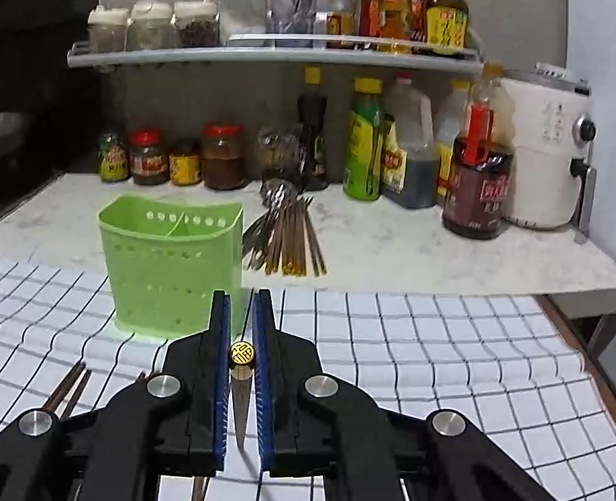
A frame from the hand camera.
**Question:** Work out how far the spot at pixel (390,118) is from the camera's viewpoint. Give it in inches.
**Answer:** 30.0 in.

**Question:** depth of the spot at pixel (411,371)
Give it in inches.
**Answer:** 15.5 in.

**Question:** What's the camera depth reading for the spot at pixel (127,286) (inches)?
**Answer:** 15.6 in.

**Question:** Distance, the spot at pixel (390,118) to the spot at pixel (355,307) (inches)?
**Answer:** 16.7 in.

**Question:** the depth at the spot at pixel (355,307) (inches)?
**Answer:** 19.9 in.

